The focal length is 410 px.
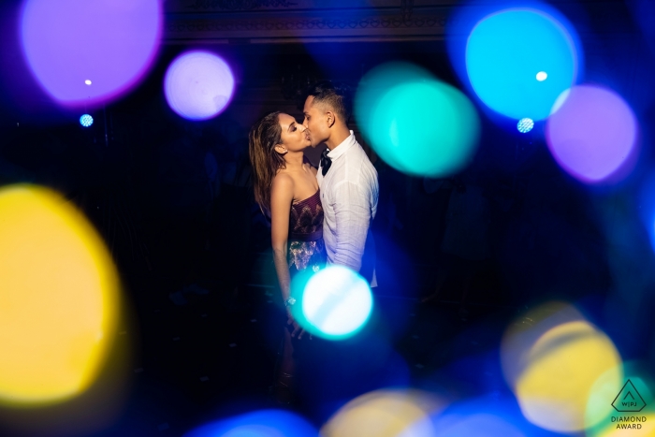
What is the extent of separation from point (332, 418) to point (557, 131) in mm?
5517

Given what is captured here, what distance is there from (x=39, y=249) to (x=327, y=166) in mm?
2910

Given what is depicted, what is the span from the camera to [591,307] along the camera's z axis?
3.97 meters

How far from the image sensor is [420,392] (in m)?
2.86

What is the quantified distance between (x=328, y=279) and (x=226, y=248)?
10.6 ft

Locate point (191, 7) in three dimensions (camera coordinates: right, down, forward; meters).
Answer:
(-1.98, -3.08, 5.98)

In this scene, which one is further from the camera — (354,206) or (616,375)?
(616,375)

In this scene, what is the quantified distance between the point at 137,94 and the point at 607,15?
7.11 metres

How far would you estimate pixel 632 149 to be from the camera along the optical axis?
5.12 m

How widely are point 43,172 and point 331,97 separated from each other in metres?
3.55

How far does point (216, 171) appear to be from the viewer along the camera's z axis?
5.06 m

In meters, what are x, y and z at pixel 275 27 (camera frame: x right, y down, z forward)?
(-0.74, -2.72, 5.84)

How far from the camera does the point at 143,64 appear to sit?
6680mm

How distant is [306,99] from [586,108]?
5.45 m

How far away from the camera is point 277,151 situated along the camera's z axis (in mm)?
2316

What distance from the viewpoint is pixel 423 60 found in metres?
6.21

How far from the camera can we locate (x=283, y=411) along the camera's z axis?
2.56 m

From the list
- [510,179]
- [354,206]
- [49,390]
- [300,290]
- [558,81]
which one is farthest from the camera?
[558,81]

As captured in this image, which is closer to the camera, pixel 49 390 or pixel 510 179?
pixel 49 390

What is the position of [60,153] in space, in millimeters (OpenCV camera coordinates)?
(-2727, -659, 4188)

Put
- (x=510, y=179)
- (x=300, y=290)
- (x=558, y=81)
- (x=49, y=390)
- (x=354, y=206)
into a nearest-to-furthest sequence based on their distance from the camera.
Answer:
(x=354, y=206)
(x=300, y=290)
(x=49, y=390)
(x=510, y=179)
(x=558, y=81)

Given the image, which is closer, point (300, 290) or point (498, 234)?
point (300, 290)

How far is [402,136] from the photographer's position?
6699 millimetres
